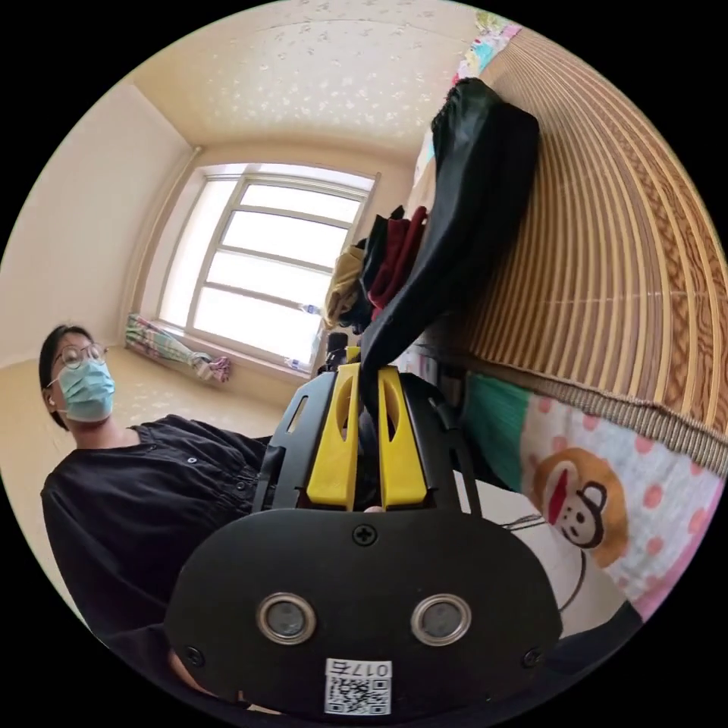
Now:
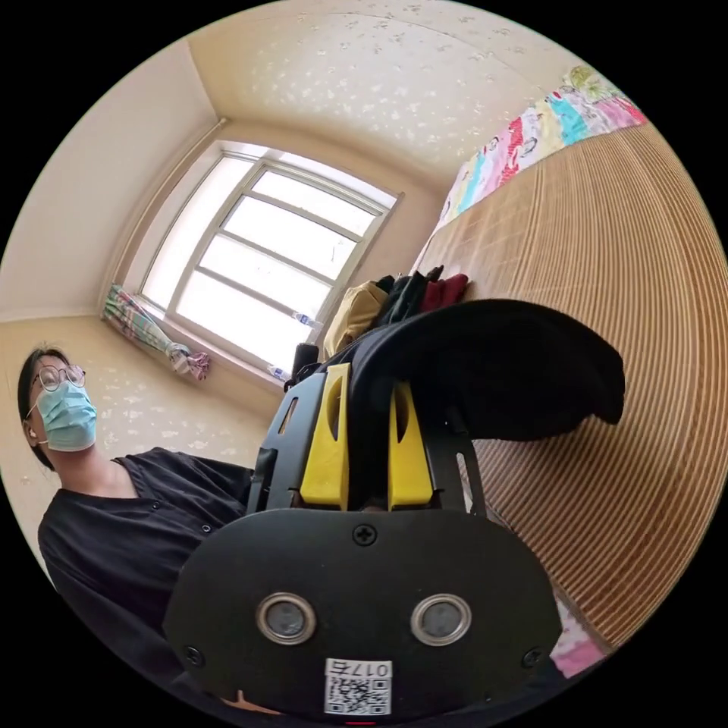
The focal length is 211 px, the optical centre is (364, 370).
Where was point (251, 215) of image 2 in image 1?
[244, 227]
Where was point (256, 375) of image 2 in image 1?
[275, 370]
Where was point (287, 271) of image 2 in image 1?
[288, 269]
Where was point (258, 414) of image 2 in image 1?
[281, 406]
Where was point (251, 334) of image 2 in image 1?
[265, 333]
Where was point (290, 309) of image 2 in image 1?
[296, 303]
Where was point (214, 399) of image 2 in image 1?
[239, 398]
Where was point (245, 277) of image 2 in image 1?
[250, 283]
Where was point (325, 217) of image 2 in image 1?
[313, 213]
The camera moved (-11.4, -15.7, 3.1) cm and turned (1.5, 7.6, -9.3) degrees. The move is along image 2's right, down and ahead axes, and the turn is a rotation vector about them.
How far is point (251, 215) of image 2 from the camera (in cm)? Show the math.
Same point in image 1: (244, 227)
Lens distortion: too large to triangulate
Estimated depth ≈ 155.2 cm
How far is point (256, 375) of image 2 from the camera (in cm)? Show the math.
Same point in image 1: (275, 370)
Lens distortion: too large to triangulate
Estimated depth ≈ 163.7 cm
